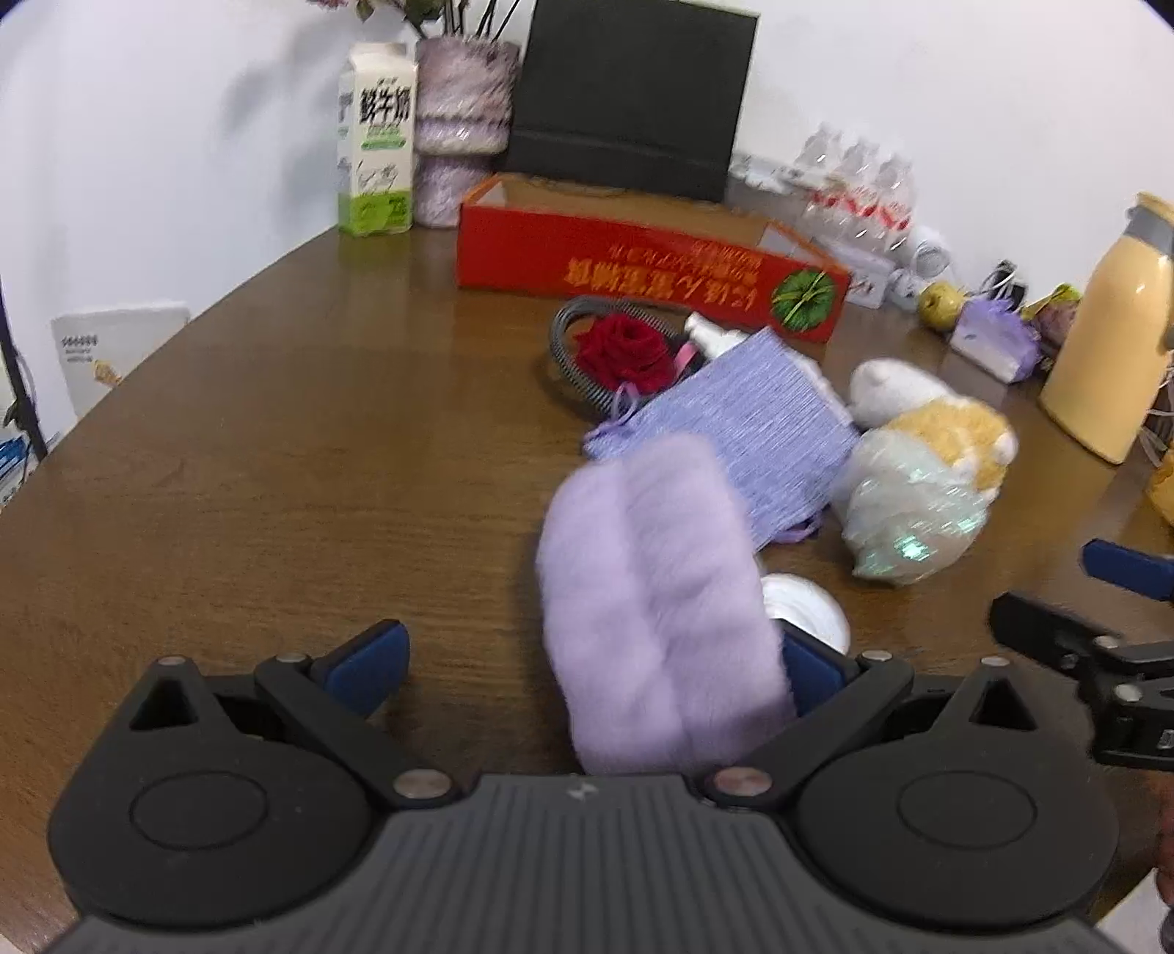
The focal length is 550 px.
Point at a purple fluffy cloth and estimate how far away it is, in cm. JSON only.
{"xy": [662, 641], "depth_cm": 12.3}
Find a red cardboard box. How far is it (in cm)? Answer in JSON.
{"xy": [536, 236], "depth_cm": 38.3}
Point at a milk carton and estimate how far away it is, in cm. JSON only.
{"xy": [376, 87], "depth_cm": 43.3}
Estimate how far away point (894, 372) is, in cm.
28.9
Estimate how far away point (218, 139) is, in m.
0.554
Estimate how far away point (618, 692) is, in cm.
11.9
